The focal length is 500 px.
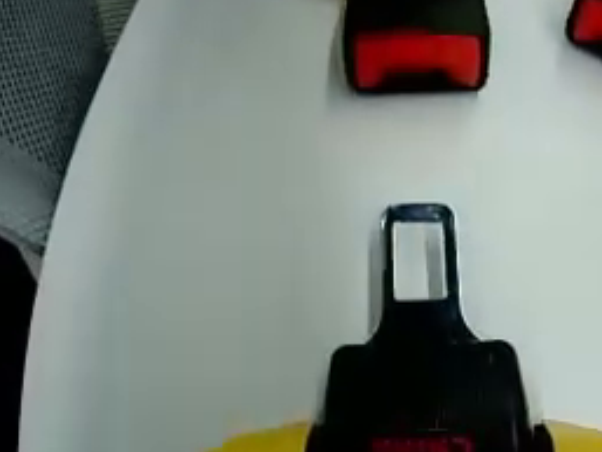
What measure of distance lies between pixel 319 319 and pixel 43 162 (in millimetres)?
147

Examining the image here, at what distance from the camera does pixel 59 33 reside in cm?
25.3

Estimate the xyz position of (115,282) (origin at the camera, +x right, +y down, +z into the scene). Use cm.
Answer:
(-6.6, 1.9, 16.7)

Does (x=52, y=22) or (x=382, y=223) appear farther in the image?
(x=52, y=22)

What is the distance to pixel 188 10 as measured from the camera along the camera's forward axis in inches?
9.04

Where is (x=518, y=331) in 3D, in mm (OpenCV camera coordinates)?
(62, 31, 132)

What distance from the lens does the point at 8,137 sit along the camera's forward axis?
0.190 metres

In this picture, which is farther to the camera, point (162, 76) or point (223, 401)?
point (162, 76)

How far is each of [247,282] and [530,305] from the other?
88 millimetres

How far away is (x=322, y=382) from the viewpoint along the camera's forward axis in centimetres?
13.8

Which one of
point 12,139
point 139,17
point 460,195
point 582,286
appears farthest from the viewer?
point 139,17

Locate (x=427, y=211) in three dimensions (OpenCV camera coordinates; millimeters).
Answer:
(38, -4, 147)

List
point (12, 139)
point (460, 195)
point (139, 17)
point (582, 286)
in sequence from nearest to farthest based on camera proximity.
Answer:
point (582, 286) → point (460, 195) → point (12, 139) → point (139, 17)

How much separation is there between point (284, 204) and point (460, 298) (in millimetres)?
65

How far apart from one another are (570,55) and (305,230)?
12.9 centimetres

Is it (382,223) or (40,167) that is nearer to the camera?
(382,223)

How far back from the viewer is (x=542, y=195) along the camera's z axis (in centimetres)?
15.0

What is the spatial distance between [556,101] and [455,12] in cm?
5.3

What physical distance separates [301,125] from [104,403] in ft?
0.394

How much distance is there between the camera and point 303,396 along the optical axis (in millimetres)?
138

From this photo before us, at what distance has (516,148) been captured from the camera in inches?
6.26

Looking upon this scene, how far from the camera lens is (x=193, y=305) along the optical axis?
0.157 m

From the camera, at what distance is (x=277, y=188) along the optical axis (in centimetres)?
17.1
